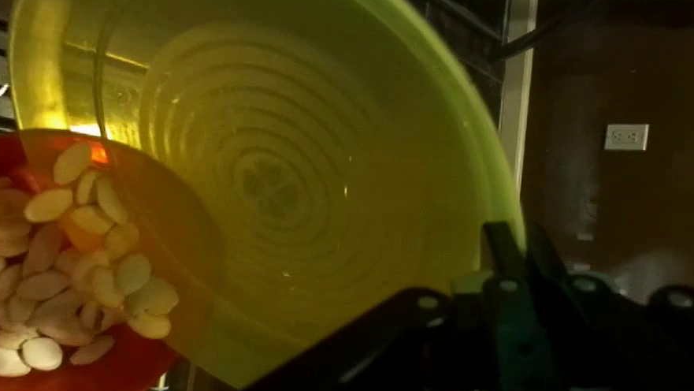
distance camera pixel 343,239 -> Approximately 21.6 centimetres
In this picture, how far from the camera is pixel 89,389? -> Approximately 26.7 centimetres
checking depth order, the yellow plate located at 320,115 or pixel 60,277 nearer the camera? -> The yellow plate located at 320,115
depth from camera for pixel 72,196 -> Approximately 23.5 centimetres
What is the Euclidean distance between the yellow plate located at 320,115 and pixel 60,277? -> Approximately 15.1 centimetres
From where the camera sits, does pixel 295,96 lie nearer than pixel 629,69? Return a boolean. -> True
What distance separates pixel 55,232 from the camera? -> Approximately 26.7 centimetres
